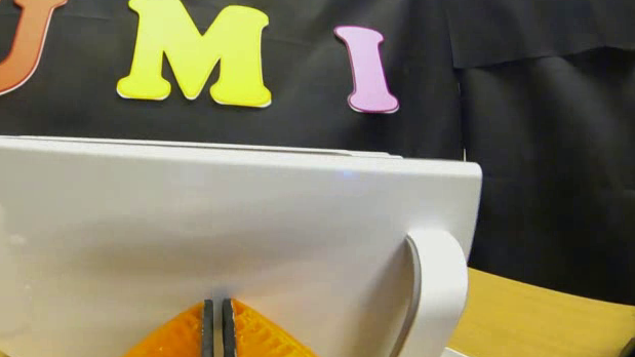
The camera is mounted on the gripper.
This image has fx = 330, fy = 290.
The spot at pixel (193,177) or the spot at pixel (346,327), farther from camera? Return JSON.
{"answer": "spot at pixel (346,327)"}
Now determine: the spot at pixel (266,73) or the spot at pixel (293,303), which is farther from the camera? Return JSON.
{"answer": "spot at pixel (266,73)"}
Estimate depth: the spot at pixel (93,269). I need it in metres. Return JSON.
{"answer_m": 0.133}
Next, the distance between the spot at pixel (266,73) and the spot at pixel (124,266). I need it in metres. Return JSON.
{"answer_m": 0.702}
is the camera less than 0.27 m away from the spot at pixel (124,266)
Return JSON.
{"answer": true}
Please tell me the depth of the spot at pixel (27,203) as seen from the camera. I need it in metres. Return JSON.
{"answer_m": 0.121}
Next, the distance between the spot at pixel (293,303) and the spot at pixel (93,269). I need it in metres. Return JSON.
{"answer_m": 0.105}
